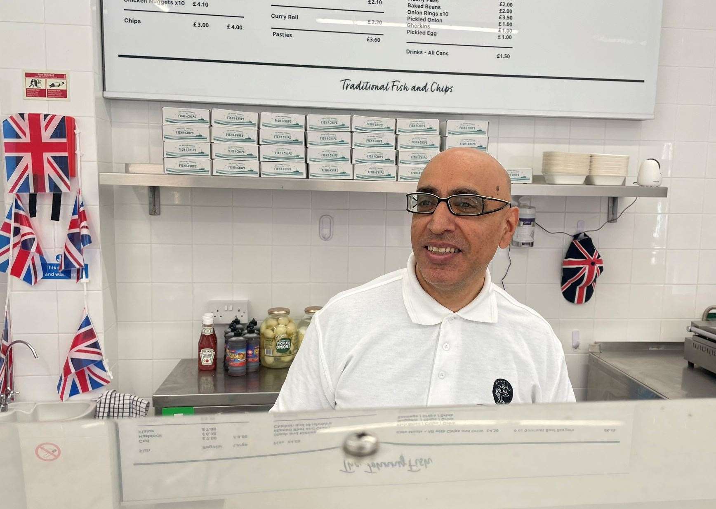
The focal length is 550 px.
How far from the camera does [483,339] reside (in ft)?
4.24

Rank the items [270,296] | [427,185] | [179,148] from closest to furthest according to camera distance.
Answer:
[427,185]
[179,148]
[270,296]

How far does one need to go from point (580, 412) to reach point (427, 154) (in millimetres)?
1750

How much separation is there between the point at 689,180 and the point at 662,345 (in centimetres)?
82

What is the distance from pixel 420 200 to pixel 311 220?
4.25ft

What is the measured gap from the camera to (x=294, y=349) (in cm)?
238

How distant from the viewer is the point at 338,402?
49.8 inches

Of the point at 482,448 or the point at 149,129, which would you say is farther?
the point at 149,129

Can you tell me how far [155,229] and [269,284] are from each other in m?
0.56

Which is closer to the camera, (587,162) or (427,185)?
(427,185)

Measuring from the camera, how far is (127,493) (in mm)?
508

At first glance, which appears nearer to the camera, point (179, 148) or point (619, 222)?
point (179, 148)

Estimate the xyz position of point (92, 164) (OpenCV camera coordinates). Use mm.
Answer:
(-1058, -357, 2172)

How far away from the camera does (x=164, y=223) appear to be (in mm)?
2439

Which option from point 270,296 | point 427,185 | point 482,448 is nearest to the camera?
point 482,448

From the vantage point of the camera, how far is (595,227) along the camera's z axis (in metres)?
2.64

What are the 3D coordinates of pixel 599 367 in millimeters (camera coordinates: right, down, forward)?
(1141, 535, 2578)

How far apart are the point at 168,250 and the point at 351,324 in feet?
4.71

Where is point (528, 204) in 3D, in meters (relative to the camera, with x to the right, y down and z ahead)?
(0.80, -0.23, 2.56)

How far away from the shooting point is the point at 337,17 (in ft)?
7.60

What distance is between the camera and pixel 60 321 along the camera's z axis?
222 cm

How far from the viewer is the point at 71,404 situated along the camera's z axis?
87.7 inches

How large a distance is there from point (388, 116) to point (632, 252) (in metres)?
1.37
